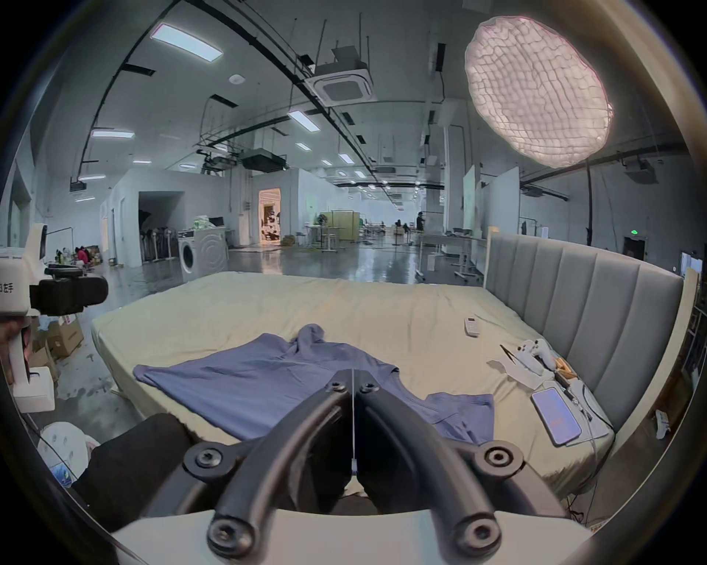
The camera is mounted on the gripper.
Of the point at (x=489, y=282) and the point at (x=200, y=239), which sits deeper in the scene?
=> point at (x=200, y=239)
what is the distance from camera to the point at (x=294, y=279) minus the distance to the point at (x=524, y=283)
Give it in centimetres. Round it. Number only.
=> 63
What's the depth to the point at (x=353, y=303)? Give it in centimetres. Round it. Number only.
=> 92
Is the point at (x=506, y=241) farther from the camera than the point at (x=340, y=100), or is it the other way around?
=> point at (x=340, y=100)
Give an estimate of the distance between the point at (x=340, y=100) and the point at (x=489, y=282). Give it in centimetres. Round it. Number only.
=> 400
